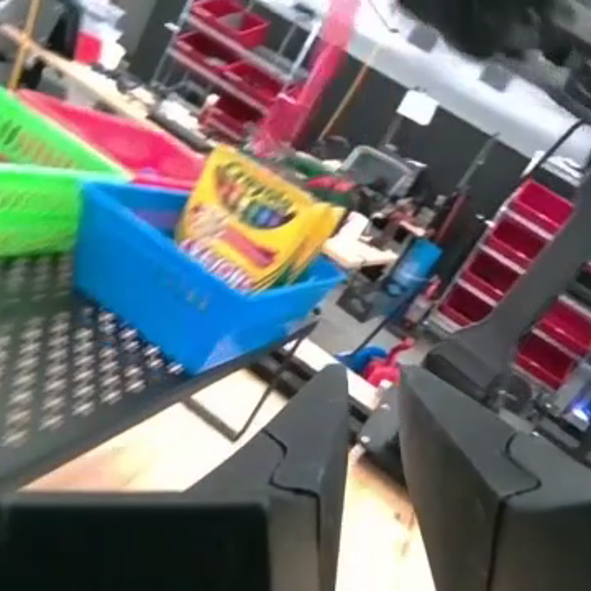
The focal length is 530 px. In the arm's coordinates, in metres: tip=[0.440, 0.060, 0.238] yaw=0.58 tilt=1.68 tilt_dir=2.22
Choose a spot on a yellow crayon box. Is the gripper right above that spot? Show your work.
Yellow crayon box: at (253, 217)
Where the gripper would land: below the picture
Offset right in the picture ≈ -0.058 m
Offset up in the picture ≈ 0.216 m
Picture right, in the arm's axes = (cos(yaw), sin(yaw)) = (cos(0.58), sin(0.58)) = (0.836, 0.548)
Picture up, in the arm's axes = (-sin(yaw), cos(yaw)) = (-0.548, 0.836)
Move = offset right * picture right + offset up * picture up = -0.058 * (0.836, 0.548) + 0.216 * (-0.548, 0.836) = (-0.167, 0.149) m
Goal = tip + move = (0.440, 0.060) + (-0.167, 0.149) = (0.273, 0.209) m
Distance to move = sqrt((-0.167)^2 + 0.149^2) = 0.224 m
Lined up (within 0.02 m)? 0.224 >= 0.02, so no
